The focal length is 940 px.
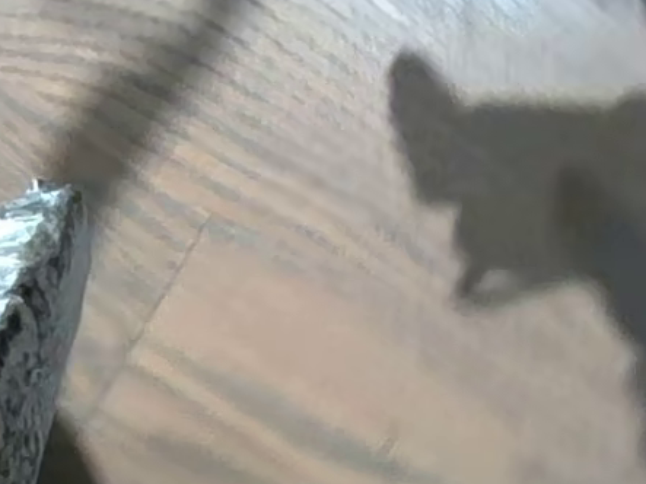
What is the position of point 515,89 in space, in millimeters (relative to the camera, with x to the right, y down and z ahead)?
(61, -47, 295)

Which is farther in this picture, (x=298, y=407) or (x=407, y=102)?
(x=298, y=407)

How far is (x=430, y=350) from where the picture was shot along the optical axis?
34.0 cm

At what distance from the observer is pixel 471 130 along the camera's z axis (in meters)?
0.30

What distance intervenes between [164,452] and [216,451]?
0.02m

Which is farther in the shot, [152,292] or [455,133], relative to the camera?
[152,292]

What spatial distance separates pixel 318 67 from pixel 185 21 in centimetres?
4.7

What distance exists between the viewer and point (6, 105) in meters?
0.35

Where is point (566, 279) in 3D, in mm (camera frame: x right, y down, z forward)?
(83, 13, 316)

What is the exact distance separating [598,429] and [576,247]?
0.238 feet

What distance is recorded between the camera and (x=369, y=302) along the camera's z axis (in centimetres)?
33.9

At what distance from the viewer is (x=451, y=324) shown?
13.14 inches

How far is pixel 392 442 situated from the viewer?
36.1cm

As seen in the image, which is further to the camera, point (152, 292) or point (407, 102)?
point (152, 292)

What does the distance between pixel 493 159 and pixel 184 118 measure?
4.21 inches

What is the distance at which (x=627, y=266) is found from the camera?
308 mm

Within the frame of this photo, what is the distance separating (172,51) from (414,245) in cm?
10.5

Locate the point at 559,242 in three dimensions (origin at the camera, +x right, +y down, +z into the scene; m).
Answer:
(0.079, 0.000, 0.311)

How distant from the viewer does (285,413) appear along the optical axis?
0.37 m

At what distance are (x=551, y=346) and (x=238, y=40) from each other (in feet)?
0.49

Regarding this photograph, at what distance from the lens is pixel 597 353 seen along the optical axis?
0.32 meters
